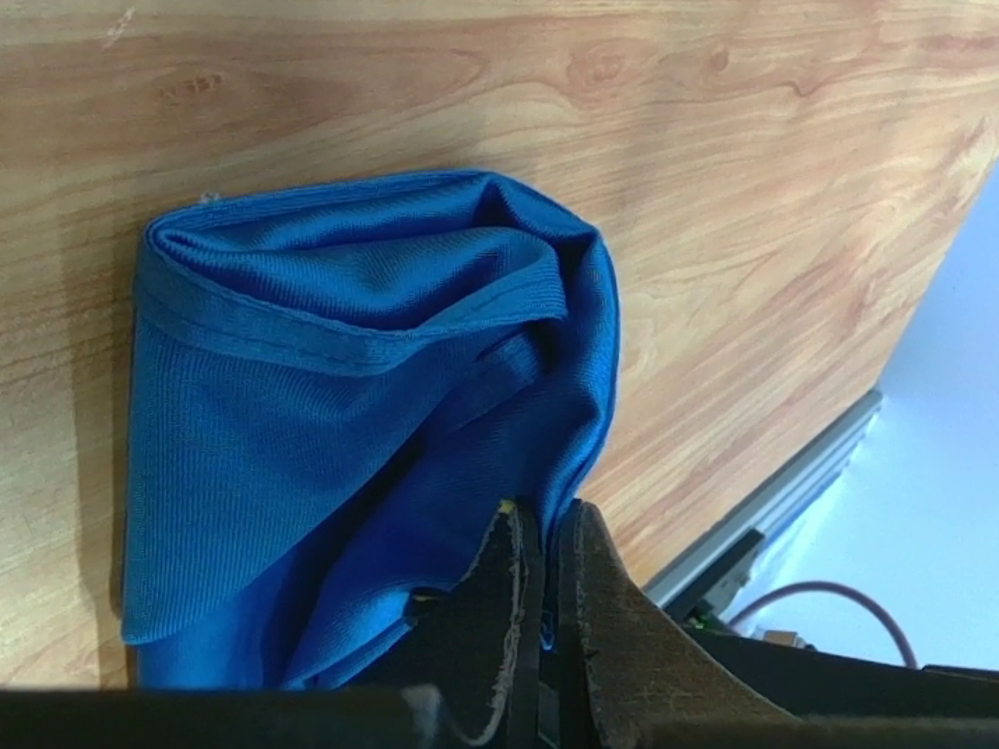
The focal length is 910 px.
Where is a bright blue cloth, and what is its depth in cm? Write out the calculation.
Position in the image: (379, 322)
Edge pixels: (131, 422), (603, 439)
Apparent size = sqrt((603 - 131)**2 + (439 - 422)**2) = 472 px
True size ~ 7.1 cm
Depth = focal length * true size / apparent size = 910 * 7.1 / 472 = 13.7 cm
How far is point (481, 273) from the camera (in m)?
0.145
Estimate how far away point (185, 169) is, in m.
0.116
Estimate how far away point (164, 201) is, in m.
0.116
